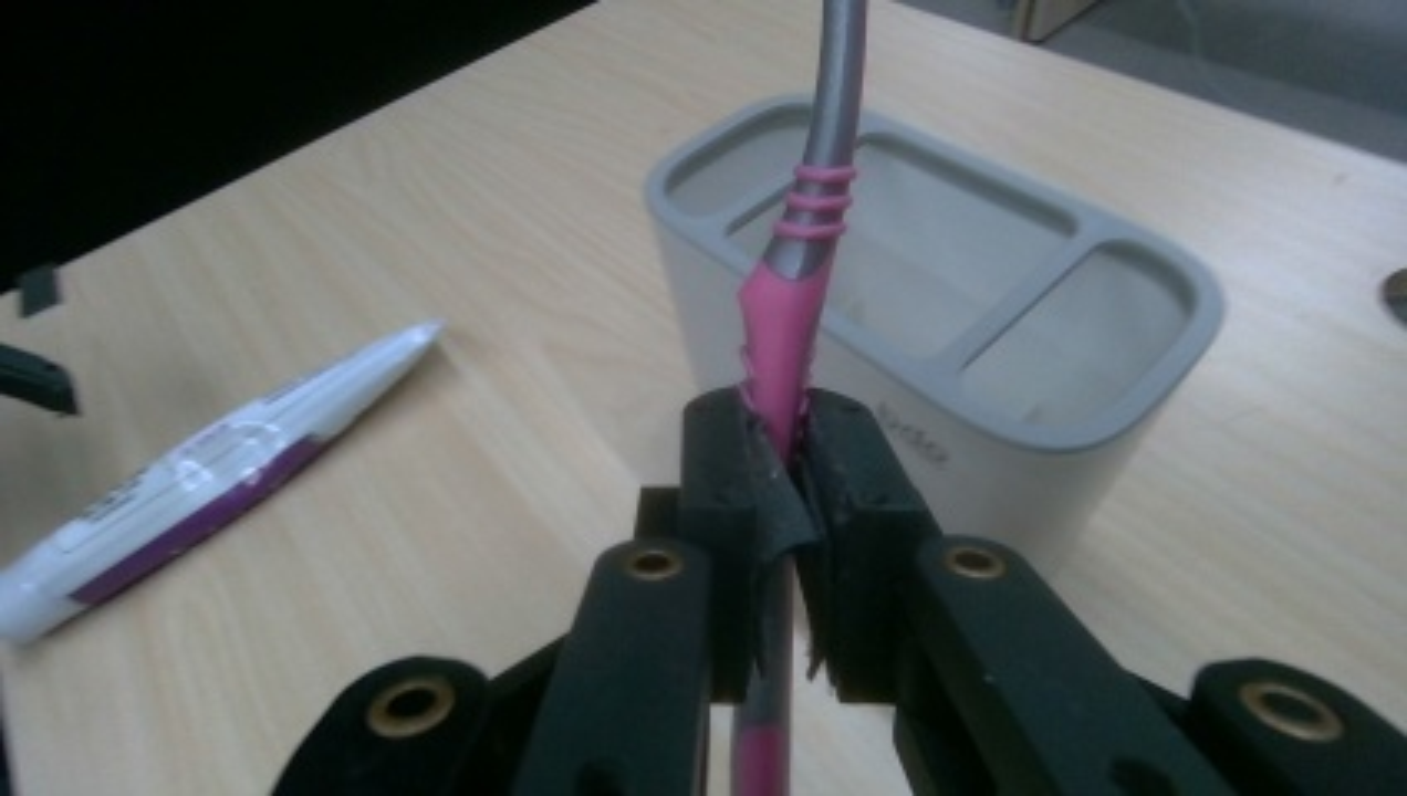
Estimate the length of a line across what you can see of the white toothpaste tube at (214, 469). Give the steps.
True size ≈ 3.5 cm
Opposite edges: (192, 437), (240, 508)
Apparent size = √((240 - 192)² + (508 - 437)²) = 86 px
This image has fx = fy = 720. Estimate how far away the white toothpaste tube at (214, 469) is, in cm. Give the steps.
Depth = focal length · true size / apparent size = 720 · 3.5 / 86 = 29.3 cm
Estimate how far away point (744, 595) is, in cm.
7.4
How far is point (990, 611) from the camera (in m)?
0.062
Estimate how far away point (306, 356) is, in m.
0.356
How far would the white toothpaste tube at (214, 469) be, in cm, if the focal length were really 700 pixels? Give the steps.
Depth = focal length · true size / apparent size = 700 · 3.5 / 86 = 28.5 cm
